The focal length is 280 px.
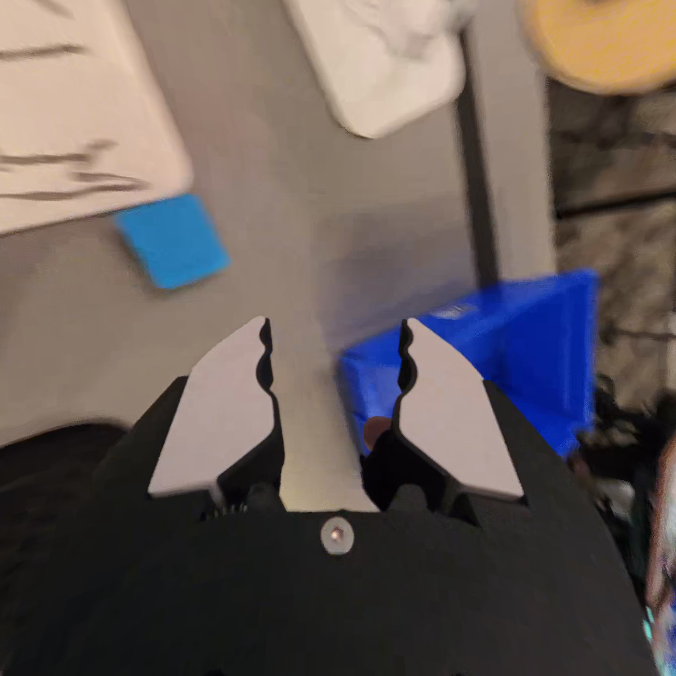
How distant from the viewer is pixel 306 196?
0.25m

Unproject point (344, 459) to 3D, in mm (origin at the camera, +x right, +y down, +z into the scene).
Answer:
(7, 136, 315)

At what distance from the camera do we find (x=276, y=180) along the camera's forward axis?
23.5cm

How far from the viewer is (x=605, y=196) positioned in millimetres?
2107

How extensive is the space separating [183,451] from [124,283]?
0.18m

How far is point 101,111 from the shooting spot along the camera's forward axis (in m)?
0.18

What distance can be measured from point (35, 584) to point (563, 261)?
259.5 cm

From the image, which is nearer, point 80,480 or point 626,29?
point 626,29

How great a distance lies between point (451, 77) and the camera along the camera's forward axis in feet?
0.99

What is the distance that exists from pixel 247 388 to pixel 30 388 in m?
0.19

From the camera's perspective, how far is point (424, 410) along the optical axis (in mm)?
80

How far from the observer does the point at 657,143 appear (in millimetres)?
2396

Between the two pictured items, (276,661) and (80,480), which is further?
(80,480)

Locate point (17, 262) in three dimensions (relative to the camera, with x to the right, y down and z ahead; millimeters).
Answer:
(-191, -45, 169)

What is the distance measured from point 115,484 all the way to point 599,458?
10.046ft

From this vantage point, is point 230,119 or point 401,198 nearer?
point 230,119

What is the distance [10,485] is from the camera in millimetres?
168

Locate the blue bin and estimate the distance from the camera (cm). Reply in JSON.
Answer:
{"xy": [512, 351], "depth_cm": 42.1}
